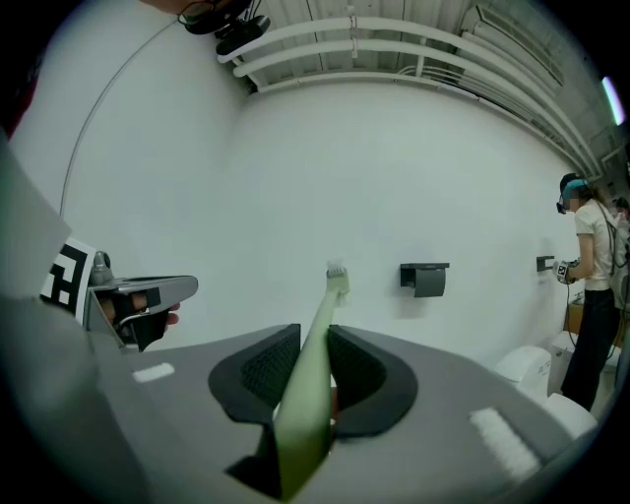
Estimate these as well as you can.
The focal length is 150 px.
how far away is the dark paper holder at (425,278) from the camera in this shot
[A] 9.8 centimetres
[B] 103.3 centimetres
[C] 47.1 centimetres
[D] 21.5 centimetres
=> C
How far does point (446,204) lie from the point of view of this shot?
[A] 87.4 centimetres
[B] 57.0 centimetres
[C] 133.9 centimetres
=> B
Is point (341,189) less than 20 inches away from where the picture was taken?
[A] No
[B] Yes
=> A
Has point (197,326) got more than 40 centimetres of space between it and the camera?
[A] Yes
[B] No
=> A
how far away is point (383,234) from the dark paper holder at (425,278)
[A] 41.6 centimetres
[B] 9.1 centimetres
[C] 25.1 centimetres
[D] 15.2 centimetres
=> C
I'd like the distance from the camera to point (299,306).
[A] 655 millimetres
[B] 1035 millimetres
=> A
